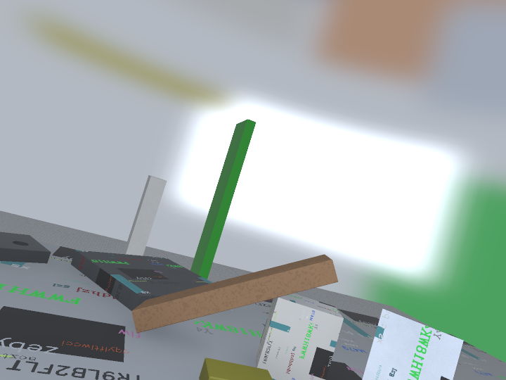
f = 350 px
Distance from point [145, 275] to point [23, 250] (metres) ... 0.147
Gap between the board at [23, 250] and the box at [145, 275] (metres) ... 0.031
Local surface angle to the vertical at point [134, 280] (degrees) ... 90
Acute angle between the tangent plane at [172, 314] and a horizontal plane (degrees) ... 90
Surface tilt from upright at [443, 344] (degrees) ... 0
